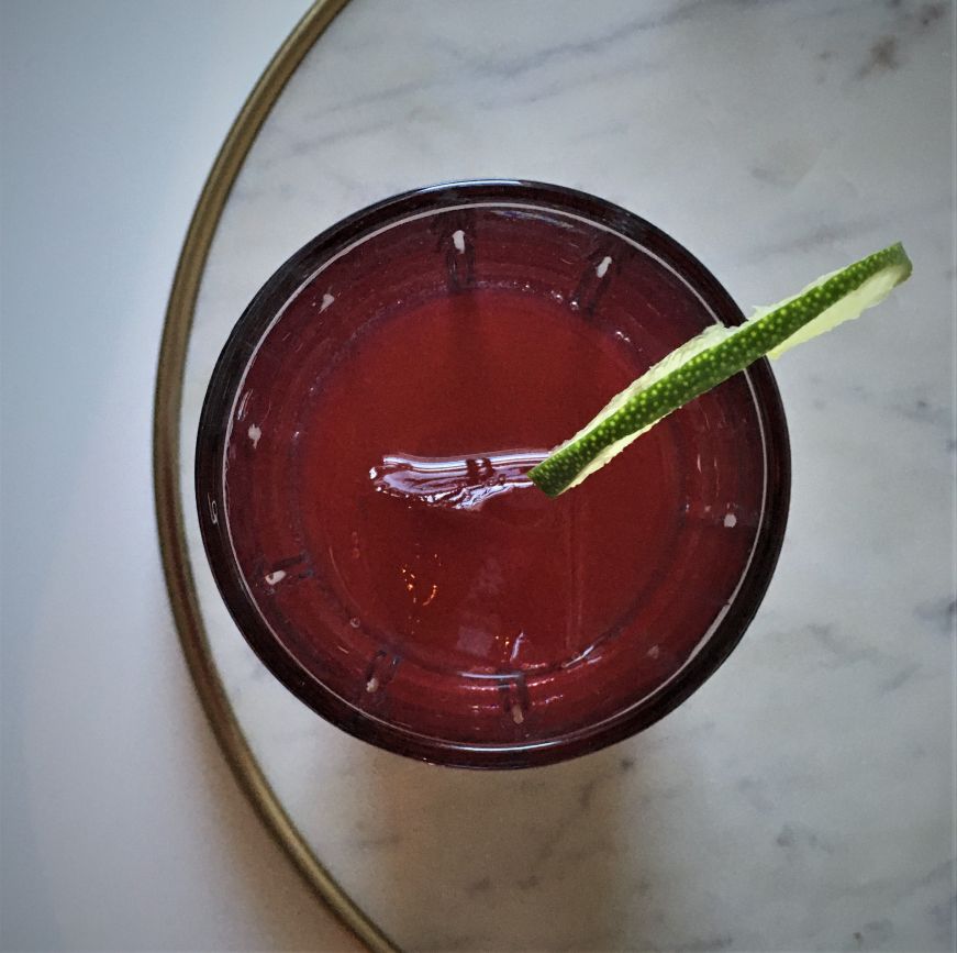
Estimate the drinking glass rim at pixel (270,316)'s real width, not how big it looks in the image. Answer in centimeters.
8.2 centimeters.
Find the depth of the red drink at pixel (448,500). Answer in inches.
9.0 inches.
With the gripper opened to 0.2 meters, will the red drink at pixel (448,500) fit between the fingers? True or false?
True.
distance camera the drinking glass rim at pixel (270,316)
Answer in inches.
8.9 inches.
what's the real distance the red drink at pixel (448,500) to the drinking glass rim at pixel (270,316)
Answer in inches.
1.4 inches.
